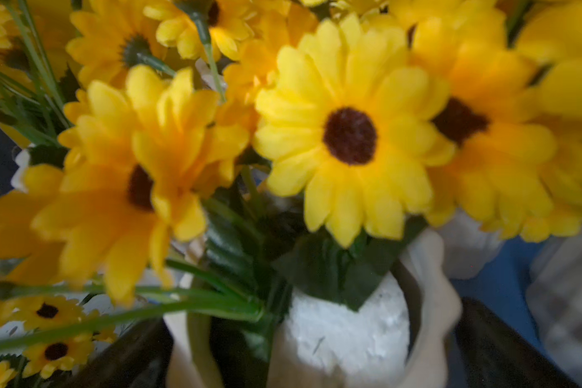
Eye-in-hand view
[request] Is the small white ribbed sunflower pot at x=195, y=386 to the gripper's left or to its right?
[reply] left
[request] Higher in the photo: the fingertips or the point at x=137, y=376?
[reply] the fingertips
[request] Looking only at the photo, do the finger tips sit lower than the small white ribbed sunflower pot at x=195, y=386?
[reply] no
